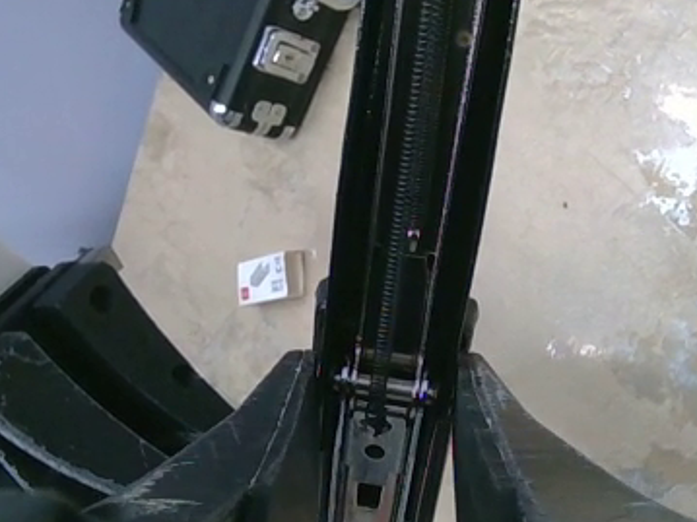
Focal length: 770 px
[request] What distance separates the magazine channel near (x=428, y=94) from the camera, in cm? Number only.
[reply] 11.7
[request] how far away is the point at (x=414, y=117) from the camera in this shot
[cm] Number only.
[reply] 11.9
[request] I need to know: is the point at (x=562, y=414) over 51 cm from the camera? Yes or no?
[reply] No.
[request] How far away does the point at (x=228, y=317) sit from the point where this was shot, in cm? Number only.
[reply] 57.0
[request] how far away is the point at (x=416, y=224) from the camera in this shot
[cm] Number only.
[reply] 12.6
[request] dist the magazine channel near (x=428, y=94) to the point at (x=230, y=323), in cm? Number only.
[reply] 46.8
